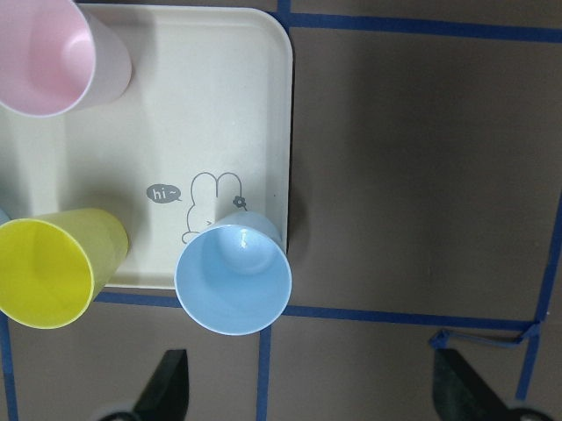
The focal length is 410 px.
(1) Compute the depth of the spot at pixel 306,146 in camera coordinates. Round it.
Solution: 33 cm
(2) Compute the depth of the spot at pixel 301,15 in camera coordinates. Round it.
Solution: 31 cm
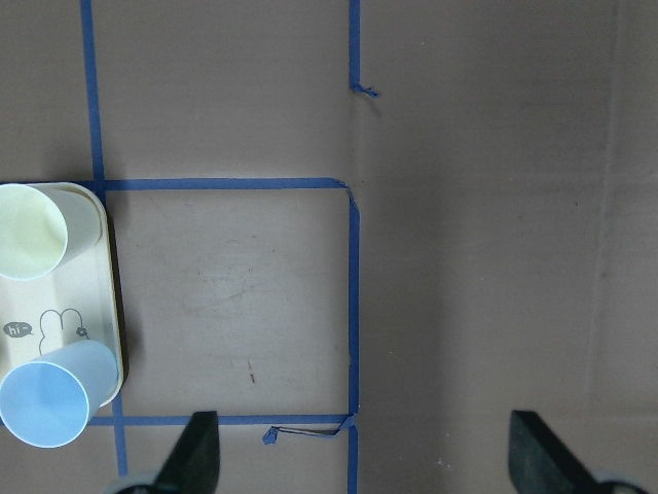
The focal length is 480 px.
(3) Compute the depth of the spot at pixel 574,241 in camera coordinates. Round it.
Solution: 46 cm
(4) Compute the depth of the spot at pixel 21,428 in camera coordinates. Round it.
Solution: 41 cm
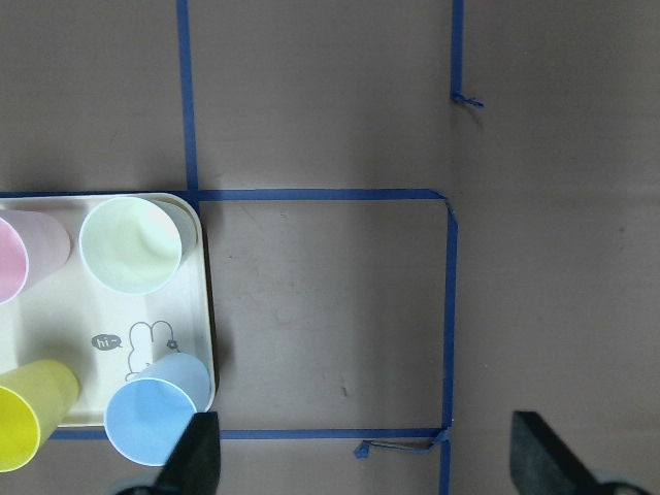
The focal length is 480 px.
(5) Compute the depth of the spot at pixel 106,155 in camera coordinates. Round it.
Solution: 44 cm
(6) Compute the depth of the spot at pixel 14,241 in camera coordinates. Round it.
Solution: 44 cm
